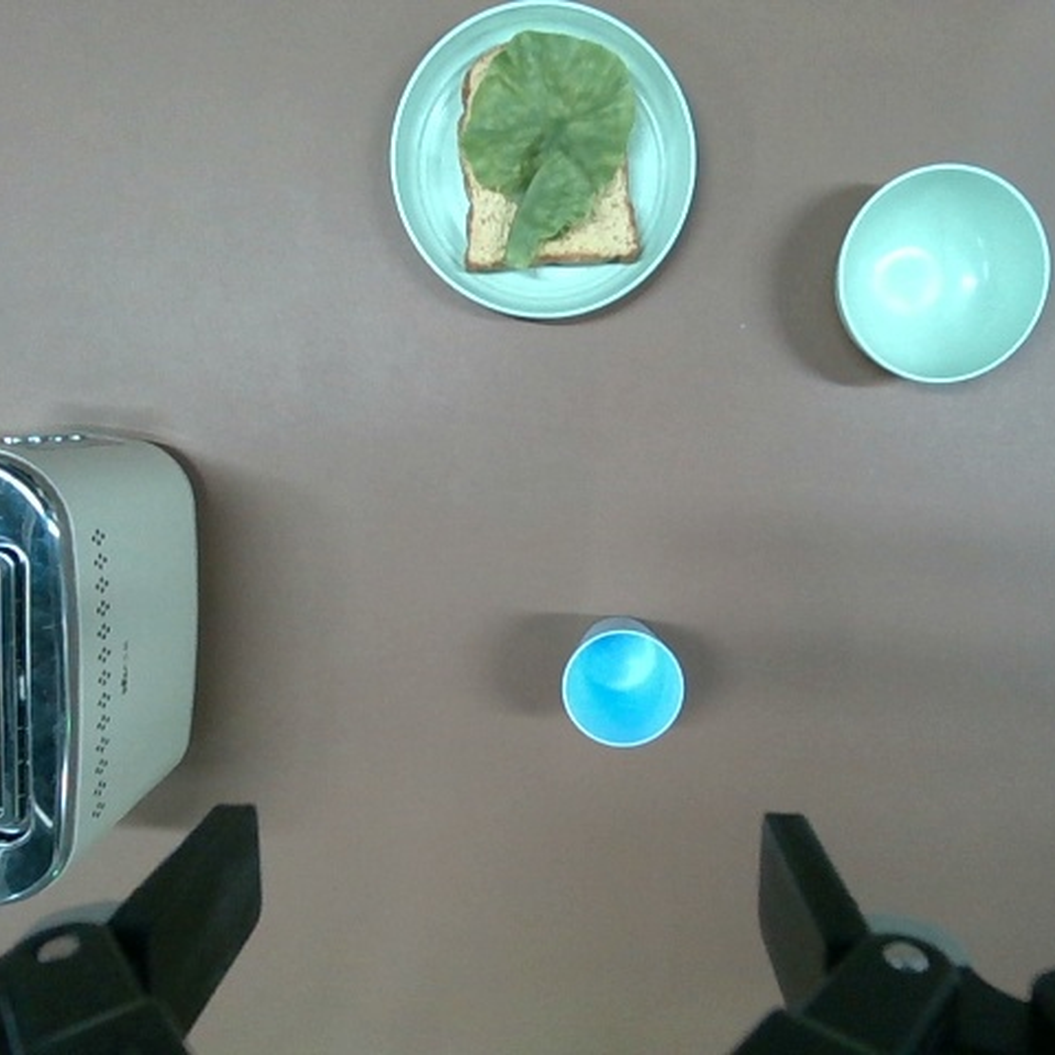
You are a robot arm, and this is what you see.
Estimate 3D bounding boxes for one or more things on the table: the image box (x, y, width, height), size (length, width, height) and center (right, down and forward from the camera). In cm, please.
mint green bowl: [835, 165, 216, 217]; [13.0, 12.9, 4.5]; [27.2, -16.7, 55.8] cm
blue cup: [563, 618, 121, 129]; [7.5, 6.9, 7.0]; [6.5, 10.6, 58.8] cm

